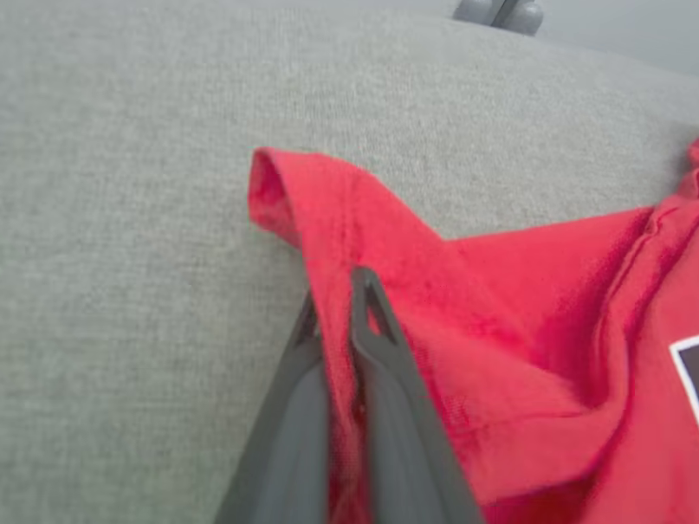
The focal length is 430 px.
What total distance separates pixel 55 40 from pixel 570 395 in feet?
0.726

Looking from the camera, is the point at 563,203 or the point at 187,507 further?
the point at 563,203

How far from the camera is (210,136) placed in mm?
153

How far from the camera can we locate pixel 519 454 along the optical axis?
0.106 meters

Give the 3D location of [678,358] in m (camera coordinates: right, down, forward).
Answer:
(0.100, 0.029, 0.128)

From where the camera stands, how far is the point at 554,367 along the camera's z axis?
5.16 inches

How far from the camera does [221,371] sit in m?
0.117

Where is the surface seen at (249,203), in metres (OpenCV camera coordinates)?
(-0.032, -0.018, 0.135)

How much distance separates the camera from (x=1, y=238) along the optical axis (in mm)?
123

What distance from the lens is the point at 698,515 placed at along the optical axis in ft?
0.355

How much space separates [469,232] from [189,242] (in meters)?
0.094

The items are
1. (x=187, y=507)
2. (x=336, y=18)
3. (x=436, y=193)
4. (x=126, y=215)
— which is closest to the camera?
(x=187, y=507)

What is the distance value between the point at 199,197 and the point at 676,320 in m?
0.159

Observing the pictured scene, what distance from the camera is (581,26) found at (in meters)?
0.510

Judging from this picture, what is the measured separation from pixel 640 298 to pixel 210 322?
0.140 metres

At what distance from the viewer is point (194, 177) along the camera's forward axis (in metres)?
0.143

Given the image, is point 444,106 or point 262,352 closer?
point 262,352

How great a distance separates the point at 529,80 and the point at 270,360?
0.593ft

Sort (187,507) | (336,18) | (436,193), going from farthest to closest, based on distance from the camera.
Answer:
(336,18) → (436,193) → (187,507)

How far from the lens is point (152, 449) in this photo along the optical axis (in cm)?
10.7

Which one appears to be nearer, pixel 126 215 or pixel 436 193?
pixel 126 215

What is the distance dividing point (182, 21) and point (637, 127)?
21.5cm

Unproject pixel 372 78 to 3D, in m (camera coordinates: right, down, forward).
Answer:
(0.010, -0.079, 0.183)
